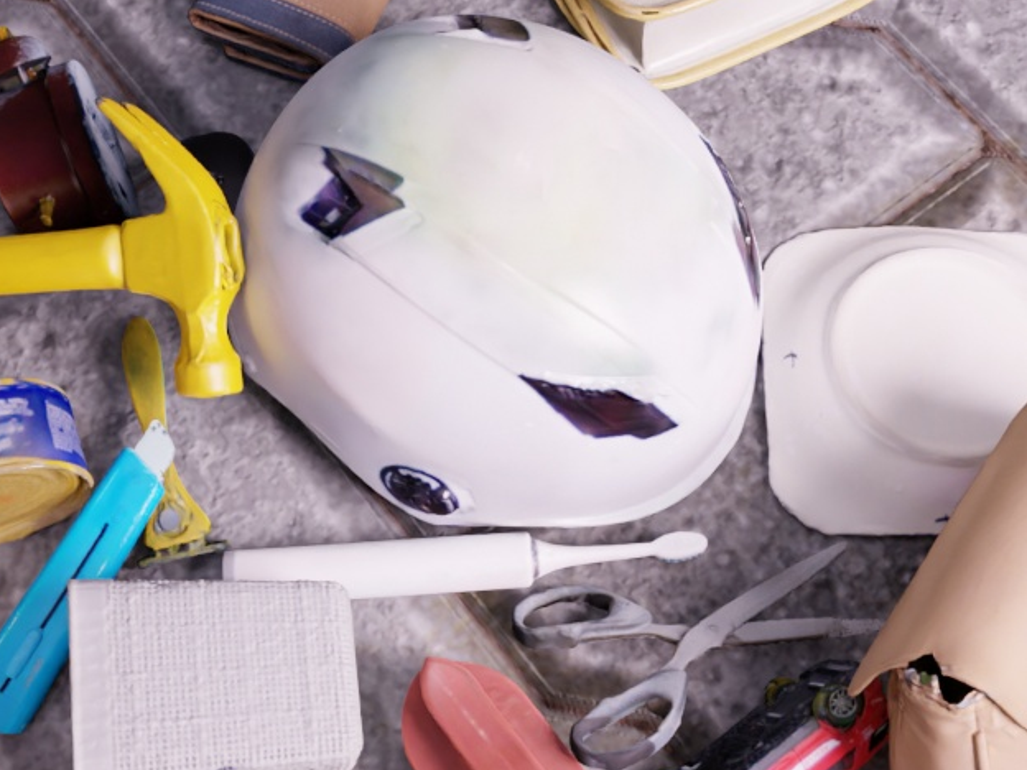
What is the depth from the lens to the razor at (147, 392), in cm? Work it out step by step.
Opposite edges: (145, 318), (161, 561)
Physical size across the view ≈ 11.5 cm
Size in pixels = √((161 − 145)² + (561 − 318)²) = 244 px
Focal length ≈ 1510 px
Depth = focal length × physical size ÷ size in pixels = 1510 × 11.5 ÷ 244 = 71.2 cm
